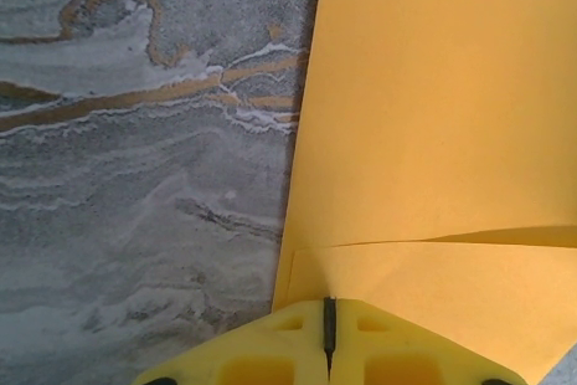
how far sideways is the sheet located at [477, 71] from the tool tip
3 cm right

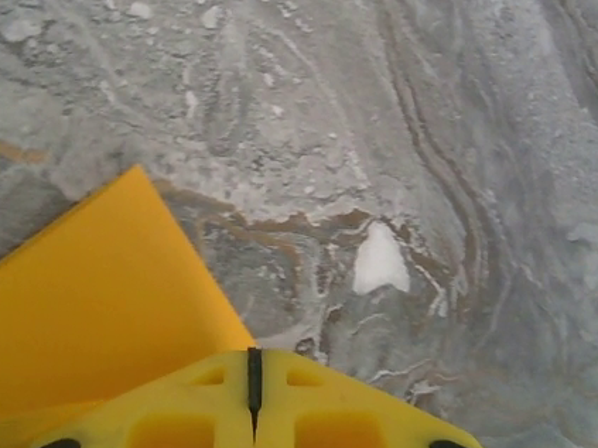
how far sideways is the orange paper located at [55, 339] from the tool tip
3 cm left

